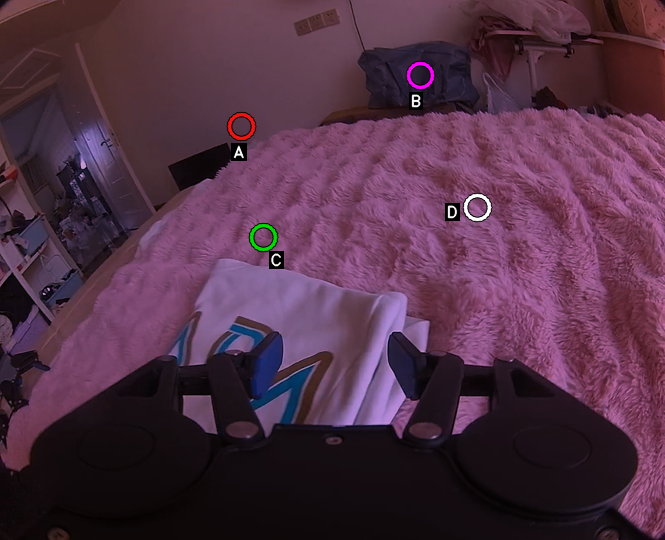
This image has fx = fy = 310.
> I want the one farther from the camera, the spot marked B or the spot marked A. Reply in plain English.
The spot marked A is more distant.
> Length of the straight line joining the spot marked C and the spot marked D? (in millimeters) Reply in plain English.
That's roughly 313 mm.
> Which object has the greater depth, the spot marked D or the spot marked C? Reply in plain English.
the spot marked C
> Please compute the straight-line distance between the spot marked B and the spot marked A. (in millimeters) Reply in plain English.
Close to 1265 mm.
